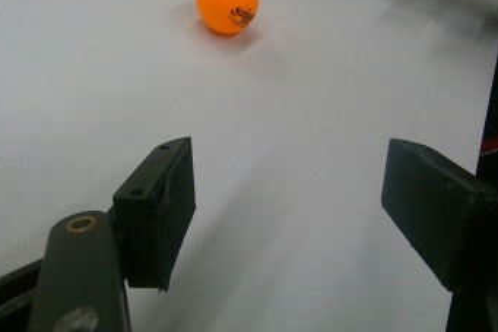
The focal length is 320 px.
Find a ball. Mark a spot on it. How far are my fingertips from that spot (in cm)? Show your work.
Where the fingertips would meet: pixel (285, 162), depth ≈ 11.2 cm
Ball: pixel (228, 6), depth ≈ 19.1 cm
Ahead = object depth - fingertip depth = 19.1 - 11.2 = 7.9 cm
Right of the fingertips ≈ -2.7 cm
Down from the fingertips ≈ -9.3 cm
Straight-line distance = √(ahead² + right² + down²) = √(7.9² + (-2.7)² + (-9.3)²) = 12.5 cm
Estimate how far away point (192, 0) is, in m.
0.231
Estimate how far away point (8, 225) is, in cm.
12.3
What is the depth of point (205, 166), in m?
0.157
